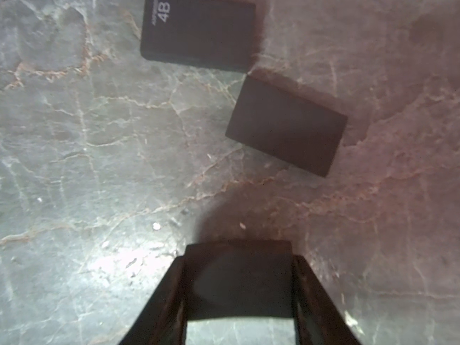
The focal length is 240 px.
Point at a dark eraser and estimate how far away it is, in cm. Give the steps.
Pixel: (291, 128)
Edges: (235, 105), (337, 147)
Size in pixels = sqrt((337 - 235)**2 + (147 - 105)**2) = 110 px
Physical size ~ 4.4 cm
Distance from the camera = focal length * physical size / size in pixels = 240 * 4.4 / 110 = 9.6 cm
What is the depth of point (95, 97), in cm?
10.6
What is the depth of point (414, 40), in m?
0.104
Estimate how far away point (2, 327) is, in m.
0.108
